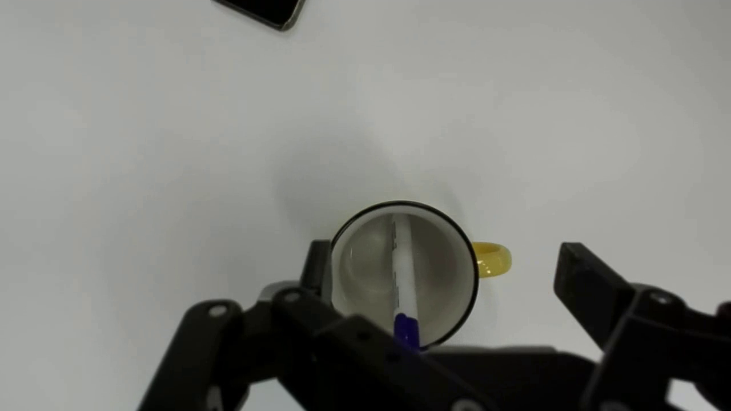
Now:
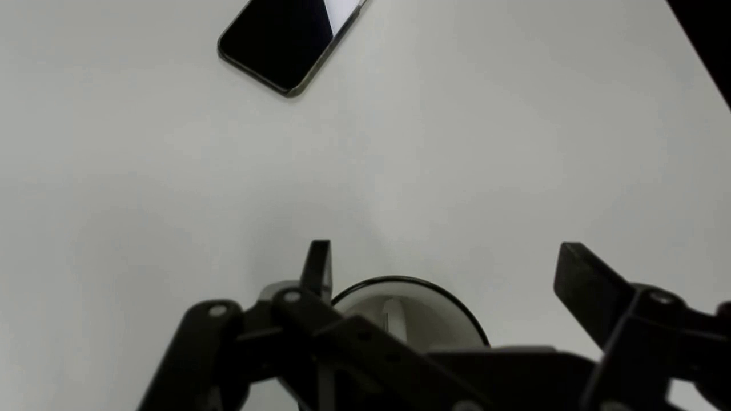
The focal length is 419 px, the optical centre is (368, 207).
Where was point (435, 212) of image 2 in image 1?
[433, 127]
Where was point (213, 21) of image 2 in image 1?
out of view
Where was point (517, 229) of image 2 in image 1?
[512, 133]
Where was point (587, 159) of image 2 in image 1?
[583, 52]
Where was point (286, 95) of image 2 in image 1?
[280, 29]
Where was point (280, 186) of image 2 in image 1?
[290, 121]
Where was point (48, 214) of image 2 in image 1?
[103, 172]
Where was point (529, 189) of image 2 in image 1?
[523, 92]
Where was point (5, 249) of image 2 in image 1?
[80, 205]
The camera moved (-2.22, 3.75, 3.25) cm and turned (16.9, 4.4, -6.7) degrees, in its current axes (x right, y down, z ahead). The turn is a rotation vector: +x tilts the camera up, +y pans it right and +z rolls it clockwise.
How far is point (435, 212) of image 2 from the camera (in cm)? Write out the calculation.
Same point in image 1: (433, 127)
Lens distortion: small
With the camera's turn undone = (433, 127) rotated by (-16.9, -4.4, 6.7) degrees = (401, 258)
Shift in y = 258 - 212 = 46 px
Pixels from centre = 258 - 207 = 51 px
Depth = (focal length * move down - pixels from centre * move ahead) / shift = (419 * 3.75 - 51 * 3.25) / 46 = (1571.25 - 165.75) / 46 = 1405.5 / 46 = 30.6 cm
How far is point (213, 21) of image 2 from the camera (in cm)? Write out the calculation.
Same point in image 1: out of view, so can't triangulate
Depth: about 32.9 cm
